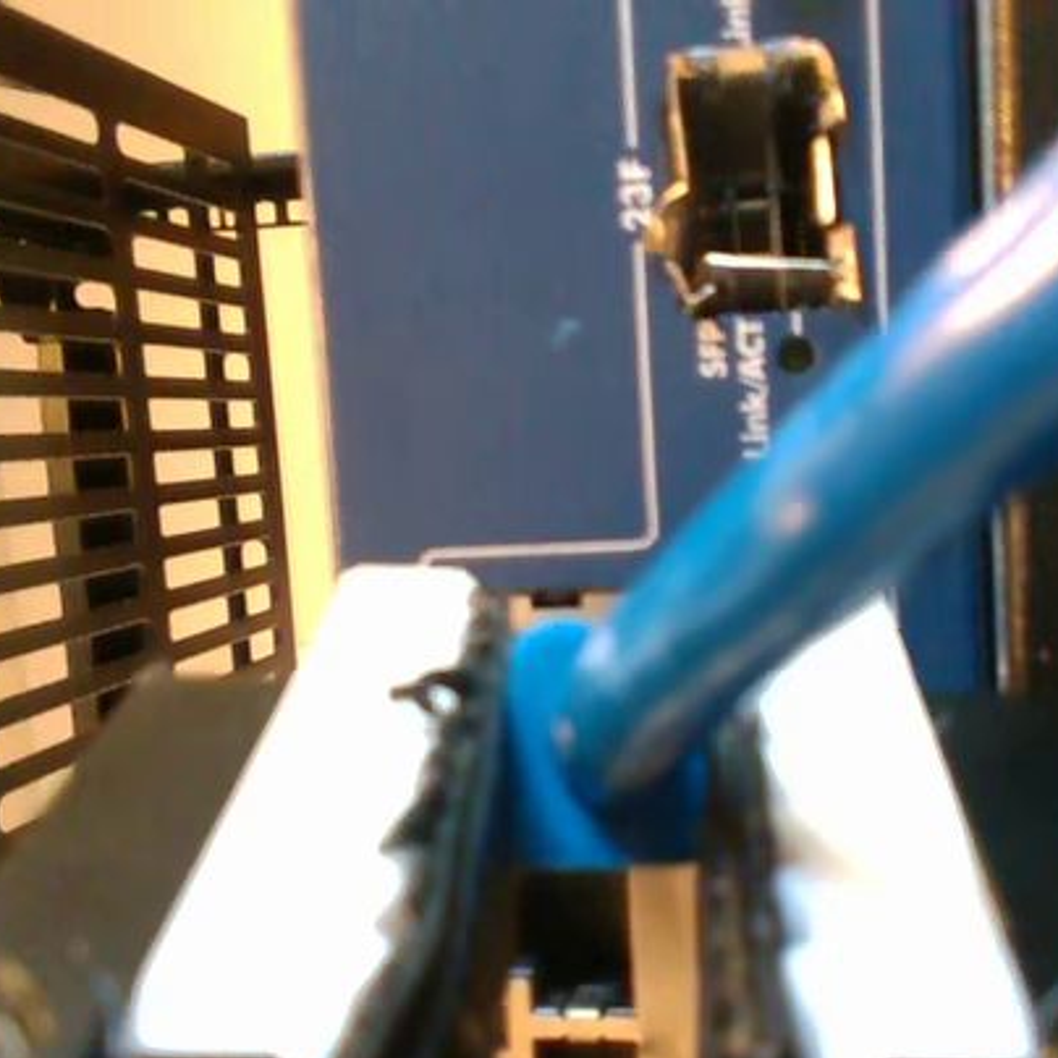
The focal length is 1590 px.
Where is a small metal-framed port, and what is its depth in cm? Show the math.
Position in the image: (747, 234)
Endpoints: (668, 186), (835, 170)
Size in the image = √((835 − 668)² + (186 − 170)²) = 168 px
Real size ≈ 1.1 cm
Distance = focal length × real size ÷ size in the image = 1590 × 1.1 ÷ 168 = 10.4 cm
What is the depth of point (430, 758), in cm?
8.3
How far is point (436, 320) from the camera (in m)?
0.107
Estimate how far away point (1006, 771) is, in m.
0.081
